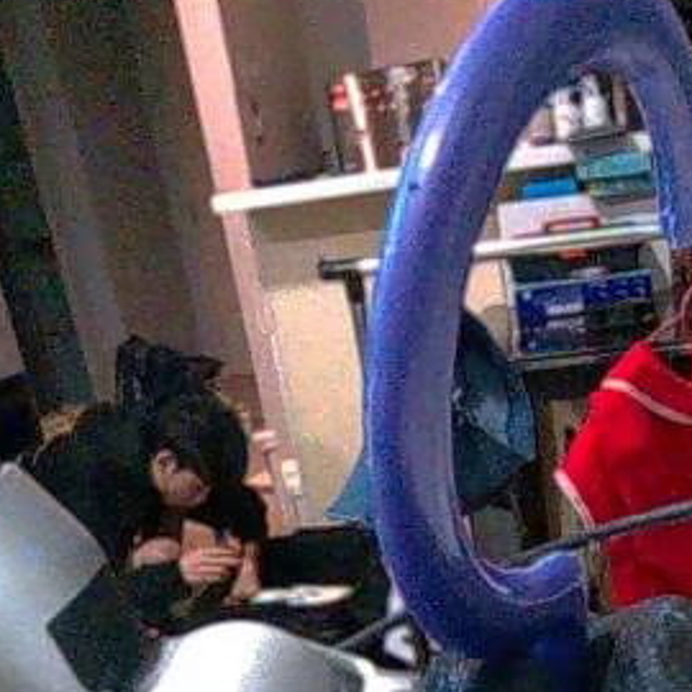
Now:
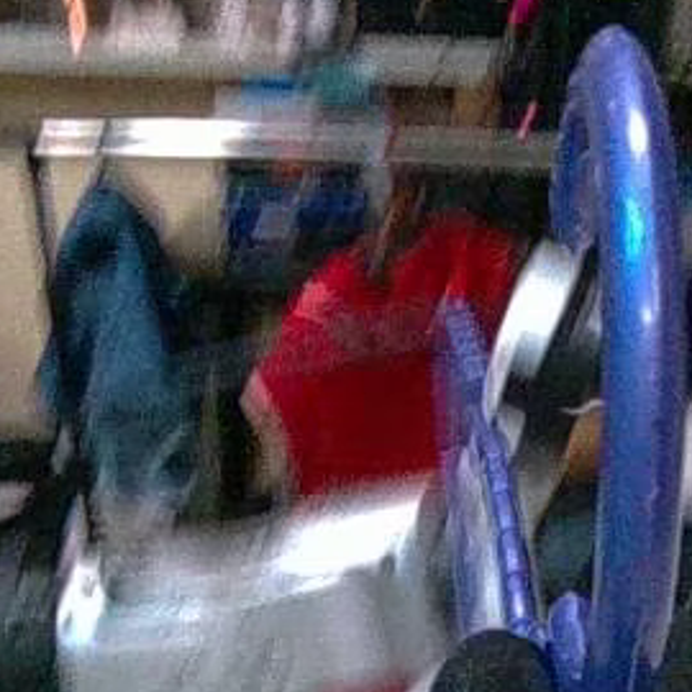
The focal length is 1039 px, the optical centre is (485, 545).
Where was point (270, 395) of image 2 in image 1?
[573, 481]
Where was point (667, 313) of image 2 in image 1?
moved
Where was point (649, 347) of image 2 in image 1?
moved
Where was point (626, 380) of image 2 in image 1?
moved
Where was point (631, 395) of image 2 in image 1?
moved
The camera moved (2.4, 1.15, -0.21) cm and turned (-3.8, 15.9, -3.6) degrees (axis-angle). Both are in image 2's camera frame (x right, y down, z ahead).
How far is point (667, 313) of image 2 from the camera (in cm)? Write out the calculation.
Match in image 1: it moved, so can't triangulate
Estimated depth ≈ 6.7 cm
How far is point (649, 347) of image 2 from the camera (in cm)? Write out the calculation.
Match in image 1: it moved, so can't triangulate
Estimated depth ≈ 6.6 cm
